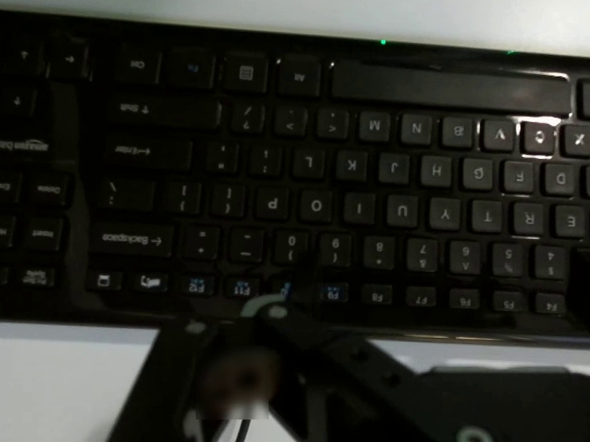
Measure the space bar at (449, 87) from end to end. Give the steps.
Actual size ≈ 11.1 cm
Edge pixels: (331, 78), (570, 97)
Apparent size = √((570 - 331)² + (97 - 78)²) = 240 px
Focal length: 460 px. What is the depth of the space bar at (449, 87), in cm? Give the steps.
Depth = focal length · actual size / apparent size = 460 · 11.1 / 240 = 21.3 cm
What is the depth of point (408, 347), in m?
0.215
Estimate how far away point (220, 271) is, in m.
0.197
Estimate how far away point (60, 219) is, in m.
0.194
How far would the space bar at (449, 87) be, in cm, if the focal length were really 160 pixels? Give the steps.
Depth = focal length · actual size / apparent size = 160 · 11.1 / 240 = 7.4 cm
